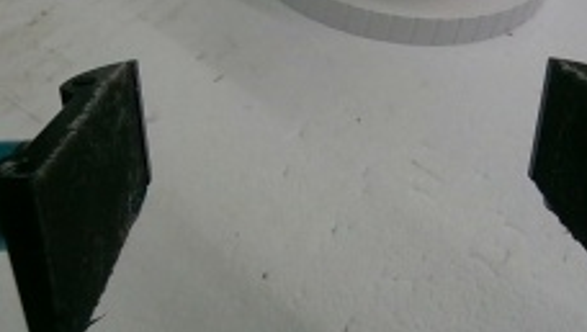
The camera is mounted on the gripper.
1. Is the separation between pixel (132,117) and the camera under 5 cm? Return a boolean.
False
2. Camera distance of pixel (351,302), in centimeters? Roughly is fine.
Its depth is about 17 cm.
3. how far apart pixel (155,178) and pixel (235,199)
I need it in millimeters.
Around 29 mm, point to point.
